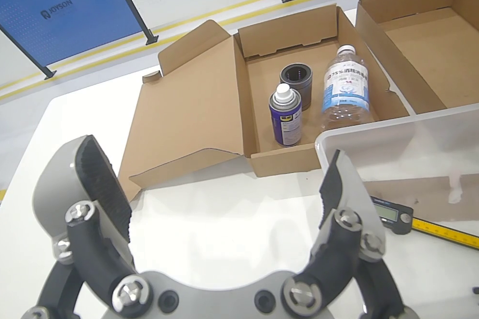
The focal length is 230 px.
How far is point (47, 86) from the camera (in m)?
2.783
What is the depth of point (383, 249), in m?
0.078
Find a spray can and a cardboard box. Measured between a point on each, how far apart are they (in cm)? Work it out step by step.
Spray can: pixel (286, 106), depth ~ 30.9 cm
Cardboard box: pixel (203, 112), depth ~ 41.9 cm
Gap across the image ~ 11.8 cm
Depth gap = 41.9 - 30.9 = 11.0 cm
Distance = sqrt(gap across the image**2 + depth gap**2) = sqrt(11.8**2 + 11.0**2) = 16.1 cm
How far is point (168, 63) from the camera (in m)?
0.564
